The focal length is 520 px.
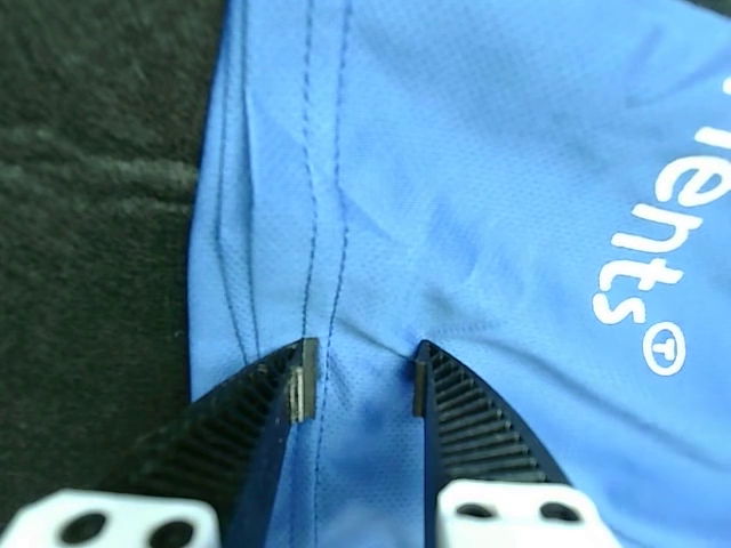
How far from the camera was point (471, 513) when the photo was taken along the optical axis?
0.255ft

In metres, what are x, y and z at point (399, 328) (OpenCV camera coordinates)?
(0.012, 0.016, 0.132)

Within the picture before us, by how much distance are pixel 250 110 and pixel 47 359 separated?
0.282 ft

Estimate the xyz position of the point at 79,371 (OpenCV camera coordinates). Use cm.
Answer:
(-7.3, 2.8, 14.0)

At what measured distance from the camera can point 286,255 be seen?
0.398 feet

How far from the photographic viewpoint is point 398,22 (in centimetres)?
10.8

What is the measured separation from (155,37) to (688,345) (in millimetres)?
159

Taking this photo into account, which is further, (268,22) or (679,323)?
(679,323)

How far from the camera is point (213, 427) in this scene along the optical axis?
9.3cm

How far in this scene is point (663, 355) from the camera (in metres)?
0.148

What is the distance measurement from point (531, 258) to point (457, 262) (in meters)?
0.020

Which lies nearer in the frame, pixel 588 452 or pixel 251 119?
pixel 251 119

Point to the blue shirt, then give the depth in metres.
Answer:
(480,206), 0.127 metres

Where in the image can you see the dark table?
[93, 228]

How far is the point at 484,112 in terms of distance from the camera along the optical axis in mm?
119

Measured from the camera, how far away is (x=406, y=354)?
134 millimetres

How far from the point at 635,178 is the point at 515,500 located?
0.294 ft

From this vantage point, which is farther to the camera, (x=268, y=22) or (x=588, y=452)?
(x=588, y=452)

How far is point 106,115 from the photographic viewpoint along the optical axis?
11.4cm
